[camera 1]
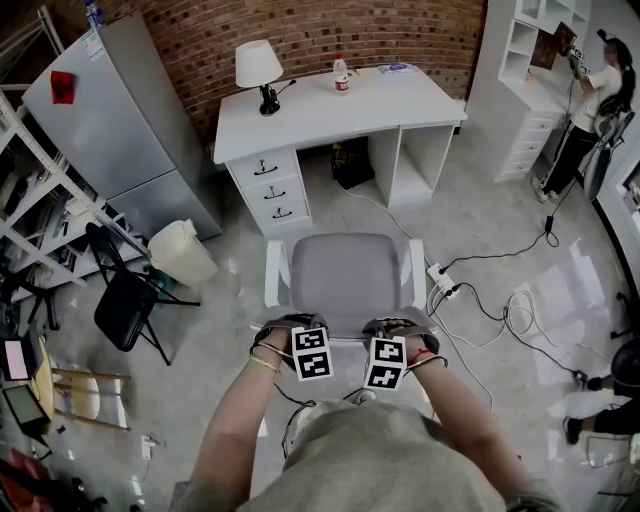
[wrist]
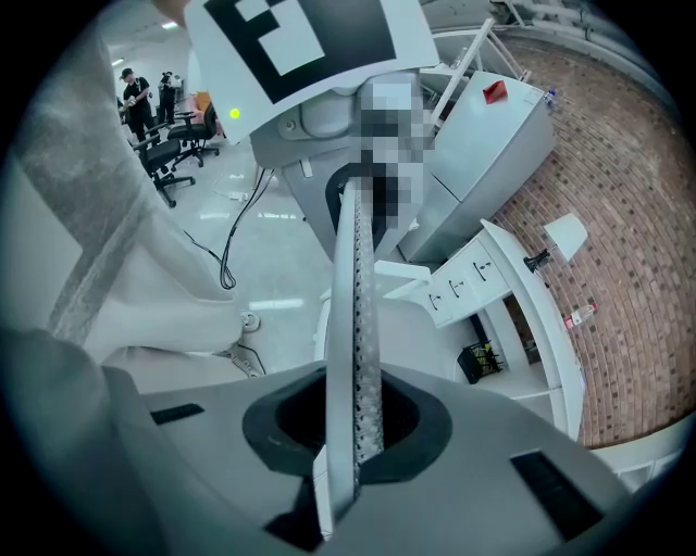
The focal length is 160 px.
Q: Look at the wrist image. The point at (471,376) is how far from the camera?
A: 968 millimetres
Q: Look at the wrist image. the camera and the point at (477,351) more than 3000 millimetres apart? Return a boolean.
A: false
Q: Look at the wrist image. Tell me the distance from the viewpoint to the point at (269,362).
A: 719 millimetres
